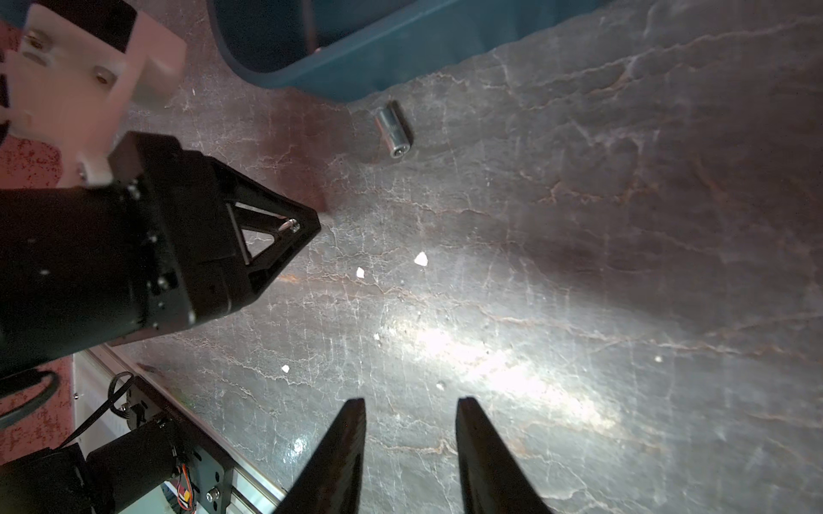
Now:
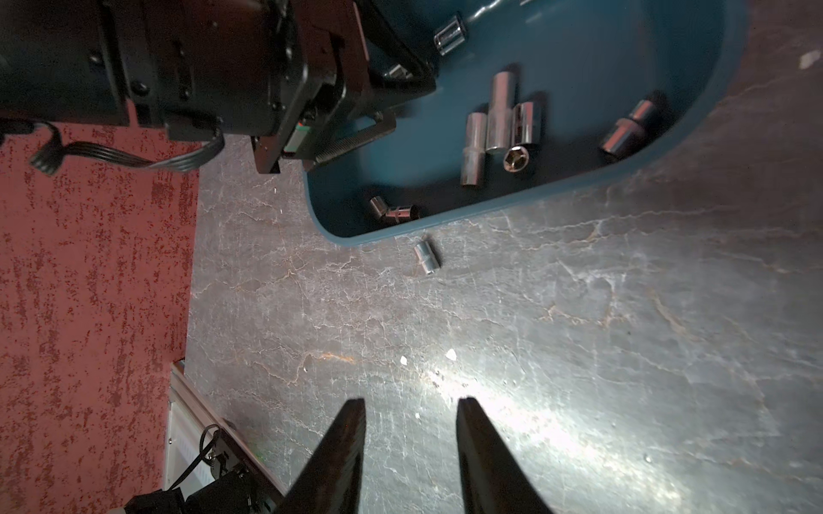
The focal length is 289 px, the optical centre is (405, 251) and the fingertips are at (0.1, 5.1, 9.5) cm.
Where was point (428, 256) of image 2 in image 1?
[394, 127]
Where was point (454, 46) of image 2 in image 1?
out of view
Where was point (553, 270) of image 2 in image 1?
[562, 135]
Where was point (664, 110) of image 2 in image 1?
out of view
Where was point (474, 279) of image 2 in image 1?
[455, 158]
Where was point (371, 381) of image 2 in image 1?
[319, 302]
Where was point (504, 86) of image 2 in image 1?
out of view
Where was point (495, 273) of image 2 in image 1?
[484, 147]
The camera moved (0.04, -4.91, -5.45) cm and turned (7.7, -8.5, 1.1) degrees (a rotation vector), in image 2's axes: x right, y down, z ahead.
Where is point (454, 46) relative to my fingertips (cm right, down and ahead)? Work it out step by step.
In image 1: out of view, so can't triangulate
Estimated depth ~ 22.2 cm
Right of the camera ~ 3.7 cm
Down from the camera ~ -14.7 cm
Offset = (right, down, depth) - fingertips = (3.7, -14.7, 22.2) - (0.1, 5.1, 9.5) = (3.6, -19.8, 12.7) cm
Between the fingers? no
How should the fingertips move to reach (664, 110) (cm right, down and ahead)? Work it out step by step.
In image 1: out of view, so can't triangulate
Estimated depth ~ 15.4 cm
Right of the camera ~ 13.9 cm
Down from the camera ~ -7.0 cm
Offset = (right, down, depth) - fingertips = (13.9, -7.0, 15.4) - (0.1, 5.1, 9.5) = (13.8, -12.1, 5.9) cm
Between the fingers? no
